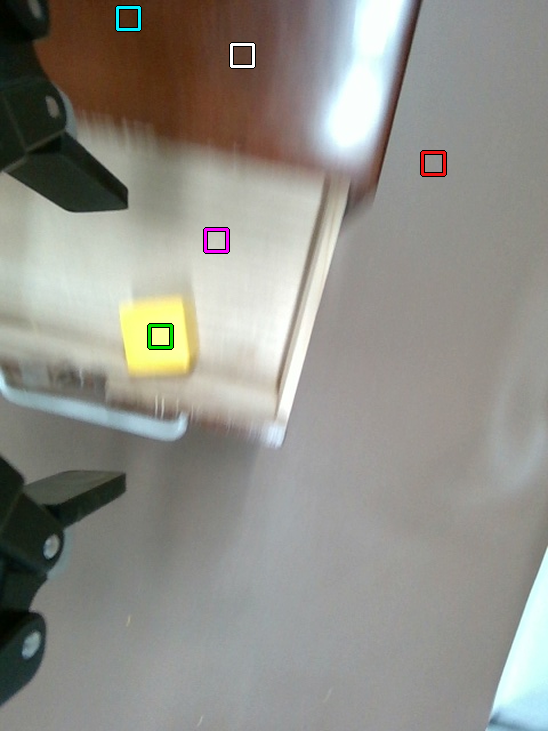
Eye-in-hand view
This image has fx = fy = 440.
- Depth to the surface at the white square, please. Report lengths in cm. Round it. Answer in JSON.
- {"value_cm": 26}
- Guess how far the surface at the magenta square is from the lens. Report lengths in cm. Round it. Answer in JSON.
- {"value_cm": 37}
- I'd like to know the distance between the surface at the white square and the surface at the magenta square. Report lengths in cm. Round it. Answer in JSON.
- {"value_cm": 13}
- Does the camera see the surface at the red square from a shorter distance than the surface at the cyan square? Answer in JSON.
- {"value": false}
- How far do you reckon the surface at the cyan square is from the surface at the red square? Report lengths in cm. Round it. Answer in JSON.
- {"value_cm": 33}
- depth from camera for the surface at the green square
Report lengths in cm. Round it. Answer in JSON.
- {"value_cm": 36}
